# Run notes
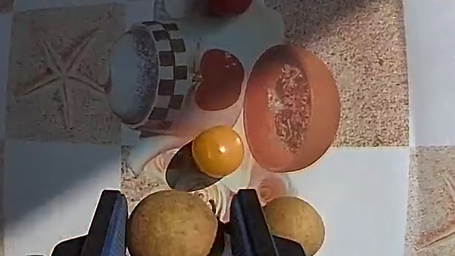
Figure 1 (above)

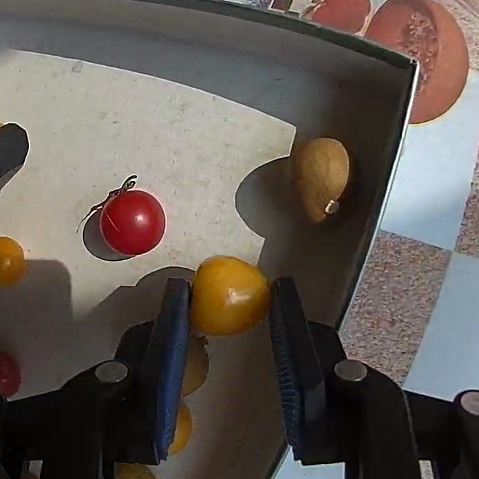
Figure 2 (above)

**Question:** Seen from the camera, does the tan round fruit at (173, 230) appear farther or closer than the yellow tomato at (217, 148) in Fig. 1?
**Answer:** closer

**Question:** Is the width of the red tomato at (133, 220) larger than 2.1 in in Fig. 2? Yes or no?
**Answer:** no

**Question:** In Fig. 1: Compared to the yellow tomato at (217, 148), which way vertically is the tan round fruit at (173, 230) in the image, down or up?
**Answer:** down

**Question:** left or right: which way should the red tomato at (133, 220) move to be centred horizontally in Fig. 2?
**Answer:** right

